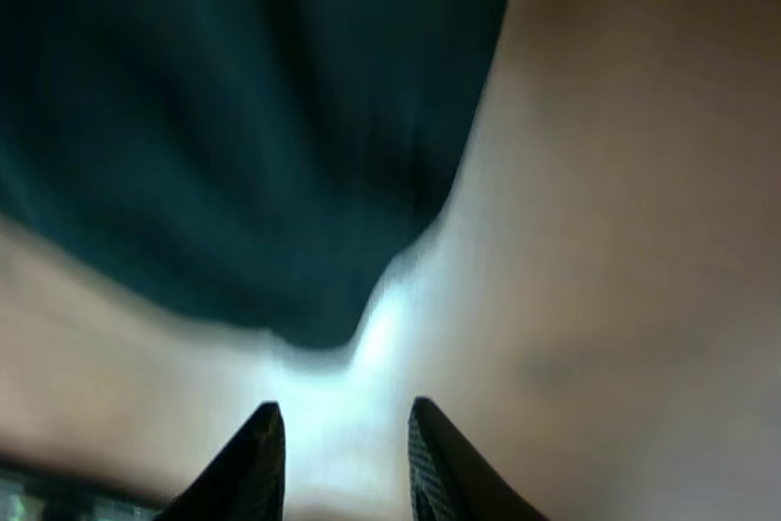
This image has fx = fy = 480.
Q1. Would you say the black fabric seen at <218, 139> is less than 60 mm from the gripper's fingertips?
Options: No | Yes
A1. No

